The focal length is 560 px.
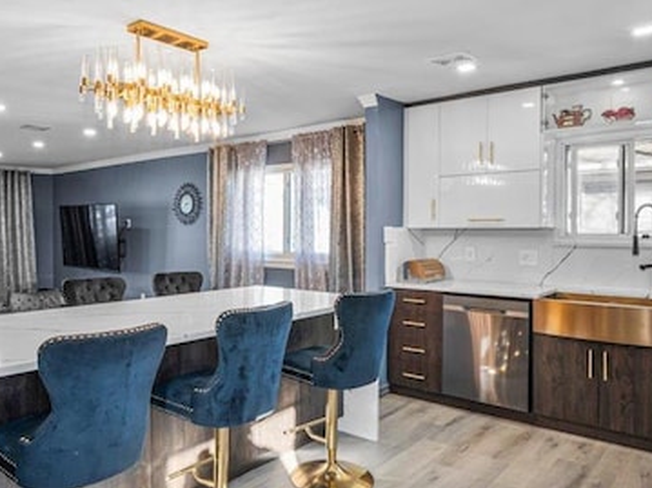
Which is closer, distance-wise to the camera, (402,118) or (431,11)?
(431,11)

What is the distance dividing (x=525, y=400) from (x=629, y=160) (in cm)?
182

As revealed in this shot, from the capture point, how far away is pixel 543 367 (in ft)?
13.1

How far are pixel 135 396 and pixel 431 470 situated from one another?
208cm

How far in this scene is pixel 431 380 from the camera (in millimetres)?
4465

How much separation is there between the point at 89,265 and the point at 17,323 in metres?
6.17

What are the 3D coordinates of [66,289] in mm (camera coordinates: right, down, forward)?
(-1760, 306, 3594)

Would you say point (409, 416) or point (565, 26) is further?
point (409, 416)

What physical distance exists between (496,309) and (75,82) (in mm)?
3533

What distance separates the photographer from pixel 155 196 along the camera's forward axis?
7603 millimetres

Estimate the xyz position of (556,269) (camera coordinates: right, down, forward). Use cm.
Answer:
(176, 19, 453)

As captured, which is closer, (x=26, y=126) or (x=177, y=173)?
(x=26, y=126)

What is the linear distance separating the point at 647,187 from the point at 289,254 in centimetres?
336

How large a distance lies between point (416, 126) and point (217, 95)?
213cm

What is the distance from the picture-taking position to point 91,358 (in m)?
1.64

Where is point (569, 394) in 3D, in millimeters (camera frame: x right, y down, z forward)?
(1597, 1002, 3918)

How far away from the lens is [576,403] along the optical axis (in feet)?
12.8

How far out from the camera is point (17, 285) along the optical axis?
898 cm

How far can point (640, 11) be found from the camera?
2.99m

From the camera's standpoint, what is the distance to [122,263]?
804 cm

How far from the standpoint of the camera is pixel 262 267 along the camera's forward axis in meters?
6.20

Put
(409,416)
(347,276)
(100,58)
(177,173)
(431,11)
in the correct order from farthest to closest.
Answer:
(177,173) → (347,276) → (409,416) → (100,58) → (431,11)

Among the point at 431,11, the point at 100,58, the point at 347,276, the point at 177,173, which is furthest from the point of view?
the point at 177,173
